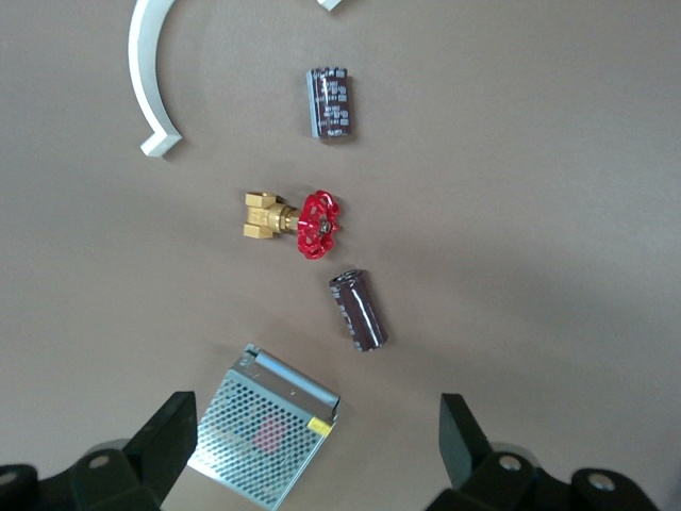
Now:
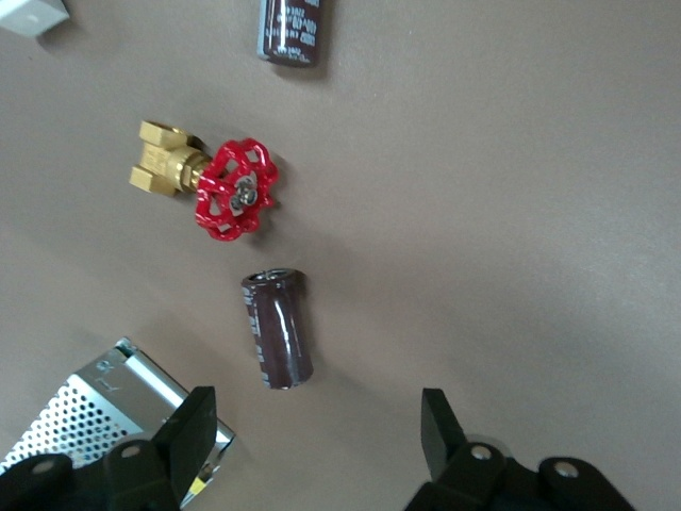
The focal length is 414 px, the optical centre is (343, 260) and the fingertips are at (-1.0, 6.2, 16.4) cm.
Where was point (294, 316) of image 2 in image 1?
[368, 300]
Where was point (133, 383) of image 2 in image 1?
[265, 371]
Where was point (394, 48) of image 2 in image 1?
[397, 111]
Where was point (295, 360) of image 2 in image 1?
[374, 330]
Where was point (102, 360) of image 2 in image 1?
[241, 359]
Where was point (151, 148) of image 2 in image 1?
[254, 210]
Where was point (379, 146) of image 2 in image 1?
[401, 175]
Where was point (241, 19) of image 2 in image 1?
[293, 115]
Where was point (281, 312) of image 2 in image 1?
[359, 299]
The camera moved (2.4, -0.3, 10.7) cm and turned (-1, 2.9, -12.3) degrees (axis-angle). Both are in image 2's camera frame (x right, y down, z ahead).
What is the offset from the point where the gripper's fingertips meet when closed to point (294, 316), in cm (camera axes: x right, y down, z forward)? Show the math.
Match in image 1: (368, 300)
Lens distortion: small
With the camera's turn undone = (368, 300) rotated by (1, -2.9, 12.3) degrees = (339, 295)
Disparity in x = 339 - 294 = 45 px
Pixels from centre = 339 - 343 = -4 px
Depth = (focal length × move right - pixels from centre × move ahead) / disparity = (414 × 2.4 - (-4) × 10.7) / 45 = (993.6 - (-42.8)) / 45 = 1036.4 / 45 = 23.0 cm
Right of the camera = (x - centre x) × depth / focal length = (294 - 343) × 23.0 / 414 = -2.7 cm
Down from the camera = (y - centre y) × depth / focal length = (316 - 260) × 23.0 / 414 = 3.1 cm
Offset = (right, down, depth) - fingertips = (-2.7, 3.1, 23.0) - (-1.0, 6.2, 16.4) = (-1.7, -3.1, 6.6) cm
Between the fingers? no
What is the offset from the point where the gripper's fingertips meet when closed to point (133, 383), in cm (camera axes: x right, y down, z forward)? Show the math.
Match in image 1: (265, 371)
Lens distortion: small
With the camera's turn undone = (265, 371) rotated by (1, -2.9, 12.3) degrees = (222, 343)
Disparity in x = 222 - 133 = 89 px
Pixels from centre = 222 - 343 = -121 px
Depth = (focal length × move right - pixels from centre × move ahead) / disparity = (414 × 2.4 - (-121) × 10.7) / 89 = (993.6 - (-1294.7)) / 89 = 2288.3 / 89 = 25.7 cm
Right of the camera ≈ -13.3 cm
Down from the camera ≈ 7.7 cm
Offset = (right, down, depth) - fingertips = (-13.3, 7.7, 25.7) - (-1.0, 6.2, 16.4) = (-12.3, 1.5, 9.3) cm
Between the fingers? no
